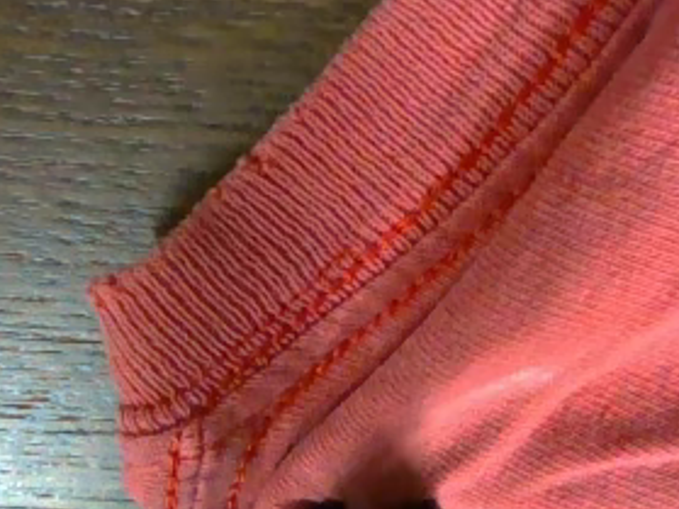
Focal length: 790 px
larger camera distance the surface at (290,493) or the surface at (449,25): surface at (290,493)
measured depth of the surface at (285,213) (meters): 0.08
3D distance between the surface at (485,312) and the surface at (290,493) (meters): 0.03
